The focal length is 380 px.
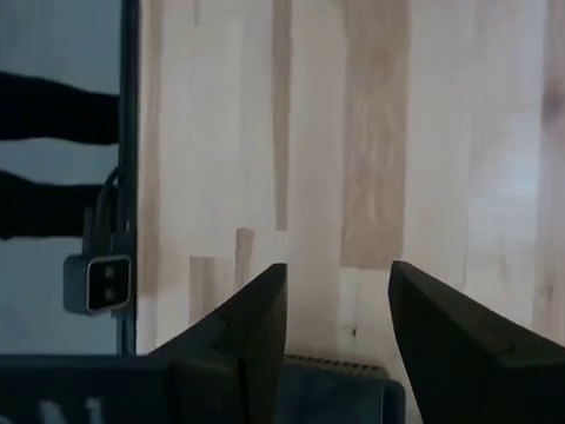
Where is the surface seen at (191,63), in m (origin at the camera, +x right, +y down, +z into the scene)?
(-0.079, -0.129, 0.336)

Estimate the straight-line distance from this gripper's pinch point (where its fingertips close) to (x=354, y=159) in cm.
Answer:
19.5

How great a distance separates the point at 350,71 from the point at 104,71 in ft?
4.232

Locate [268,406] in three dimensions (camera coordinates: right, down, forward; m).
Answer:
(-0.003, 0.040, 0.079)

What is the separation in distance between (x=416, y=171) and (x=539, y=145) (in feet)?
0.268

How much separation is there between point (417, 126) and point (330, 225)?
97 mm

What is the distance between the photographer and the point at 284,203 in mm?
309

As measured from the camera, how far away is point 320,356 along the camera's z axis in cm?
29.8

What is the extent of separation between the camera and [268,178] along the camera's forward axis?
313 mm

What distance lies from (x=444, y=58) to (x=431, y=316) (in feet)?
0.815

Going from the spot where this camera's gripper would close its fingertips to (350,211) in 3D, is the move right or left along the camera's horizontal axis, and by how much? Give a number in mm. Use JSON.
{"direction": "right", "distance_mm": 36}

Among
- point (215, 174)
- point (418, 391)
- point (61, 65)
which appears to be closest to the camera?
point (418, 391)

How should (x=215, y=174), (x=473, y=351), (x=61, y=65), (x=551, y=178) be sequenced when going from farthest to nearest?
(x=61, y=65)
(x=215, y=174)
(x=551, y=178)
(x=473, y=351)

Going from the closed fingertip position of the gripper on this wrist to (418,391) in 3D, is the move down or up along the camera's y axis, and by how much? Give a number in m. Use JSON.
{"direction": "down", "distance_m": 0.021}

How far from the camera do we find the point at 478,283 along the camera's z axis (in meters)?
0.261

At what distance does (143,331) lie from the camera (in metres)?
0.353

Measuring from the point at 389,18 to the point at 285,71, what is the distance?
0.087m

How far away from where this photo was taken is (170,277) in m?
0.344

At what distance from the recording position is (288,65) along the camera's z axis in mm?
307

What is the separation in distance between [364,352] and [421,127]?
0.173 metres

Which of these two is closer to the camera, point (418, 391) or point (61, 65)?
point (418, 391)

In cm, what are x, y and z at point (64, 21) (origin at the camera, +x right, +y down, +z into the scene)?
(-77.4, -67.4, 138.6)

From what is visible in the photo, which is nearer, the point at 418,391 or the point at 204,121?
the point at 418,391

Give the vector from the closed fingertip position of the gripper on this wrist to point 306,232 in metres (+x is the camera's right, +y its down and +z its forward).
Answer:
(0.004, -0.003, 0.194)

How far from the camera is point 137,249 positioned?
0.355m

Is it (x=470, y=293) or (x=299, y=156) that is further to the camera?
(x=299, y=156)

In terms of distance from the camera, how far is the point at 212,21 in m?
0.330
